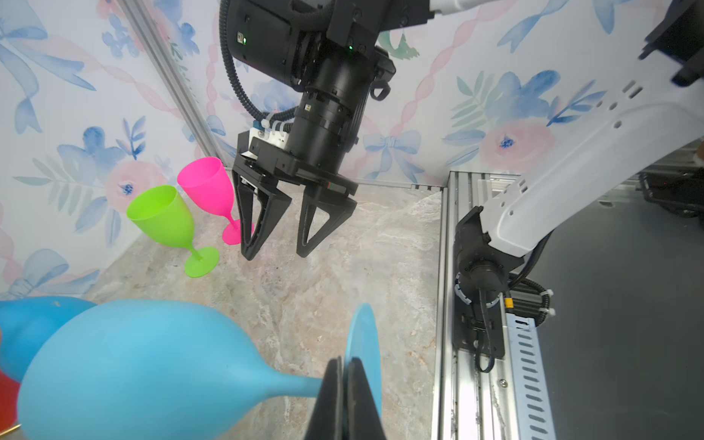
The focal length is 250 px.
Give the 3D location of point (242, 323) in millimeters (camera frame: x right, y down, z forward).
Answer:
(-197, 174, 444)

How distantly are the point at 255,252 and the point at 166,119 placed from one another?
26.30 inches

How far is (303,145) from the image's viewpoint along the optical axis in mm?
230

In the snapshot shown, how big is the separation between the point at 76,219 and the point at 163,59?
40.7cm

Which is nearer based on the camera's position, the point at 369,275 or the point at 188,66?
the point at 369,275

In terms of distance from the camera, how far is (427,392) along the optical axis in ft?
1.161

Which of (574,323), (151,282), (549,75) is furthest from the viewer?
(151,282)

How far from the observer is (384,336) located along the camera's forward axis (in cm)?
40.8

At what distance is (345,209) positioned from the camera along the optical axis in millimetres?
279

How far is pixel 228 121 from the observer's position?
0.736m

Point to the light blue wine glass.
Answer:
(143, 367)

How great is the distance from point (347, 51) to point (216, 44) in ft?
1.821

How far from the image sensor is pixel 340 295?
46.2cm

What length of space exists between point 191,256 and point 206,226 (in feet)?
0.289

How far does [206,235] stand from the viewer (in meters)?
0.594

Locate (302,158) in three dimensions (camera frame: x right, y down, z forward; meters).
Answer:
(-0.046, -0.052, 0.232)

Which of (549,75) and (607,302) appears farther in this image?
(549,75)

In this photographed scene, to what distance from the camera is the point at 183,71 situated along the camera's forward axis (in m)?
0.660
